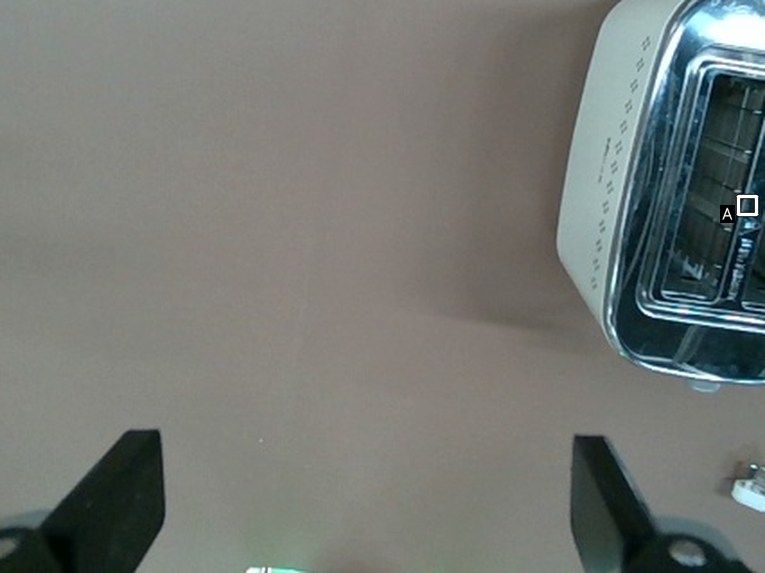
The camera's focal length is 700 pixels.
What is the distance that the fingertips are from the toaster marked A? 33.6 cm.
